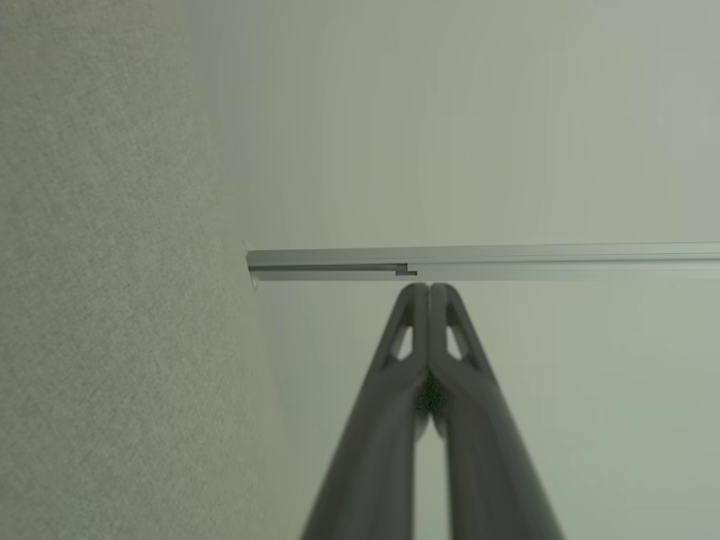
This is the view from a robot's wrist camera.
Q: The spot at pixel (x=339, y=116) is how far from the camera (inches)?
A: 23.1in or so.
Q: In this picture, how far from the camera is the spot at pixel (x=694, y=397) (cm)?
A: Around 67.0cm.
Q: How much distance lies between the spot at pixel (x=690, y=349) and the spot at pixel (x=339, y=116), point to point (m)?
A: The distance is about 0.601m.
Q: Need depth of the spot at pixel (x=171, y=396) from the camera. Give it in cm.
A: That's 28.6cm.
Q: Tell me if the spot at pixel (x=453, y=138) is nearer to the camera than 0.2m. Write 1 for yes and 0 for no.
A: 0
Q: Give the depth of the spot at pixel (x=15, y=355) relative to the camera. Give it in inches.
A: Roughly 7.6in from the viewpoint.
